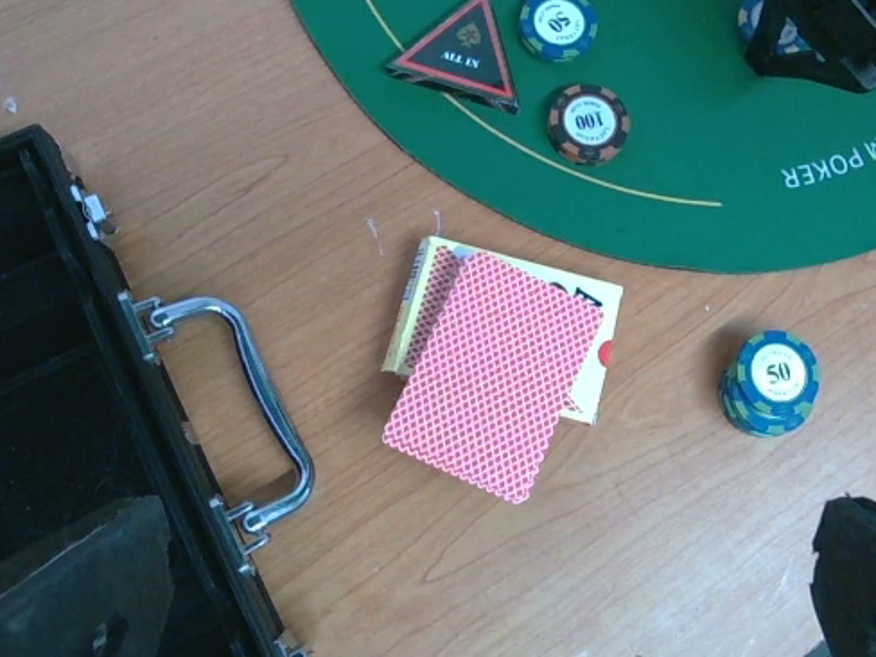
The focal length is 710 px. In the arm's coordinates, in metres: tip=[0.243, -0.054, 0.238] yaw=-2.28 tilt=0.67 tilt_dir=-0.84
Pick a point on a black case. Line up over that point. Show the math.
Black case: pixel (52, 417)
Where the gripper would land: (441, 482)
Error right in the image ≈ -0.165 m
Error up in the image ≈ 0.027 m
Image right, in the arm's axes = (cos(yaw), sin(yaw)) = (cos(-2.28), sin(-2.28)) = (-0.651, -0.759)
Image up, in the arm's axes = (-sin(yaw), cos(yaw)) = (0.759, -0.651)
Move = error right × image right + error up × image up = -0.165 × (-0.651, -0.759) + 0.027 × (0.759, -0.651) = (0.128, 0.108) m
Goal = tip + move = (0.243, -0.054) + (0.128, 0.108) = (0.371, 0.054) m
Distance to move = √(0.128² + 0.108²) = 0.167 m
Lined up before the move (within 0.02 m)? 0.167 ≥ 0.02, so no
